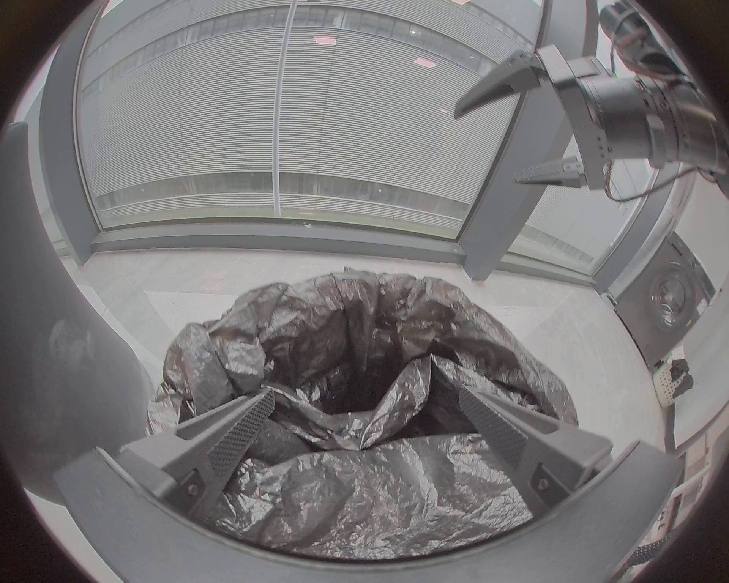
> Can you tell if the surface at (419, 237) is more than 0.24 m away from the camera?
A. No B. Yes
B
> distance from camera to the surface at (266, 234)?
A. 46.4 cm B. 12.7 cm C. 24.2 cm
A
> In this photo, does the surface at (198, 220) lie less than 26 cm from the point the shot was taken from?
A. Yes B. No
B
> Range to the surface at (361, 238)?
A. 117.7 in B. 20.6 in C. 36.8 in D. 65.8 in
B
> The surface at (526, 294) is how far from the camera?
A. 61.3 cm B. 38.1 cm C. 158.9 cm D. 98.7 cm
A
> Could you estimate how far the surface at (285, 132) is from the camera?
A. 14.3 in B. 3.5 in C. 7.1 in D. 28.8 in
A
